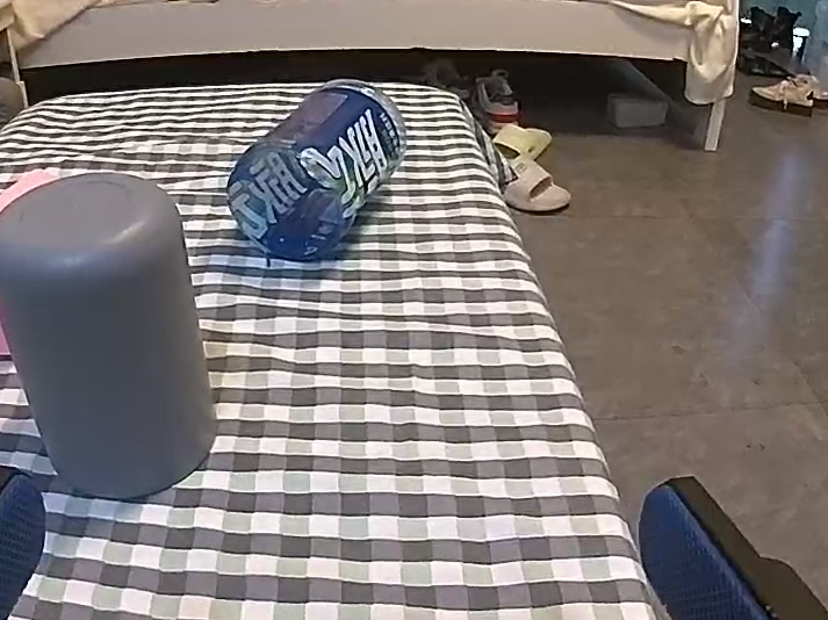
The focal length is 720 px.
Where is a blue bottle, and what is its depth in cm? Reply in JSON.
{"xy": [318, 175], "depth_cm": 34.7}
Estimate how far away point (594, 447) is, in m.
0.265
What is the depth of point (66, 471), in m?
0.243
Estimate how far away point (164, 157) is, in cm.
49.8
